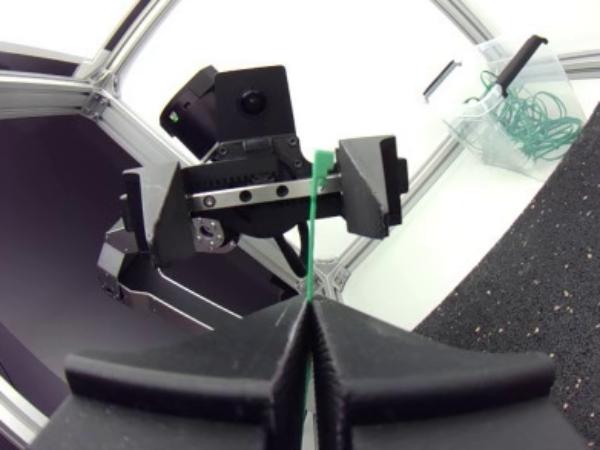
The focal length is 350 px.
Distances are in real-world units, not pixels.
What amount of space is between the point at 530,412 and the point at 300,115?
781 millimetres

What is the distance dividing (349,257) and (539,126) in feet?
1.728

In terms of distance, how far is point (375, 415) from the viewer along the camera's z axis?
36 millimetres

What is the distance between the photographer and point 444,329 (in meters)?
0.421

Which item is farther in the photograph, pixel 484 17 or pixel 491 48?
pixel 484 17

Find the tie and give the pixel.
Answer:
[323, 162]

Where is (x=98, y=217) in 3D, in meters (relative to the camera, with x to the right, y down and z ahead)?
(-1.176, -0.034, 1.801)

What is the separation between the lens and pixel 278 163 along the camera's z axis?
0.632 ft

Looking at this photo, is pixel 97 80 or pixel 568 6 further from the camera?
pixel 97 80

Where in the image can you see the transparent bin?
[513, 105]

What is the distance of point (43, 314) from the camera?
3.878ft

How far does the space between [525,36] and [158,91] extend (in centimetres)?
76.7

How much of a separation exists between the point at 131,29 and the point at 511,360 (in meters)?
0.884

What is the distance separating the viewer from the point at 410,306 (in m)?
0.541

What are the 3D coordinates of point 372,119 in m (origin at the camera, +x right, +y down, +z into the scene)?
(0.165, -0.243, 0.765)

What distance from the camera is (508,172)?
0.531 meters

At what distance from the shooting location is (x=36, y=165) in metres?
1.582

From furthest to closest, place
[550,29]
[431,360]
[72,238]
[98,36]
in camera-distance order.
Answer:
[72,238] → [98,36] → [550,29] → [431,360]

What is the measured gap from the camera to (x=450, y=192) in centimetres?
67.4
